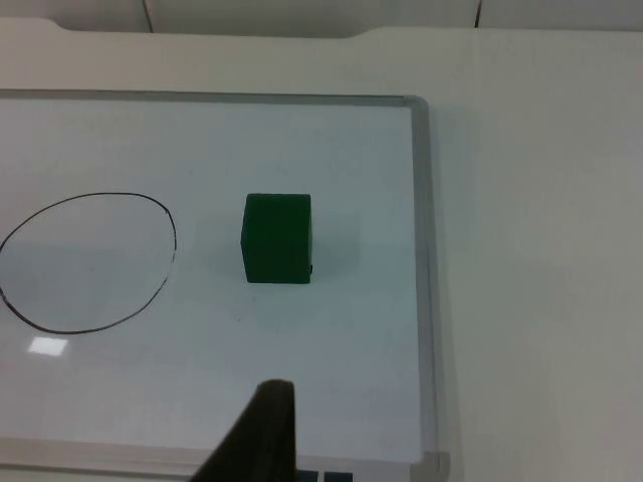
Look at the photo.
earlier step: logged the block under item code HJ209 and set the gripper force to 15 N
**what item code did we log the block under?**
the block was logged under item code HJ209.

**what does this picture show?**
a green block on a whiteboard next to a rough circle drawn in black, with part of a dark gripper at the bottom.

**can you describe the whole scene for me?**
a whiteboard with a grey frame lies on a pale surface, with a dark green block sitting on it. to the left of the block there's a hand-drawn black loop, with a small bright patch of glare near its lower edge. a dark gripper finger pokes in from the bottom of the view.

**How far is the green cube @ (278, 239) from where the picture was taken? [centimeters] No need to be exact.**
approx. 43 centimetres

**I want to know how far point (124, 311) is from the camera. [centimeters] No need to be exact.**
approx. 46 centimetres

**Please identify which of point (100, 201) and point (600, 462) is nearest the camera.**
point (600, 462)

